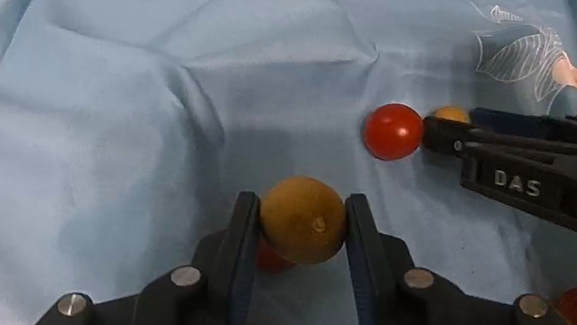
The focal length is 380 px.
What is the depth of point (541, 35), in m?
0.265
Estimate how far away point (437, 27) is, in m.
0.264
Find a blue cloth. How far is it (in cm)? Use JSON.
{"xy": [61, 105], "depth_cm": 16.2}
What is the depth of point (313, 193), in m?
0.109
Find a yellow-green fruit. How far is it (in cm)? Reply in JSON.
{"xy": [304, 218], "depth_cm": 10.5}
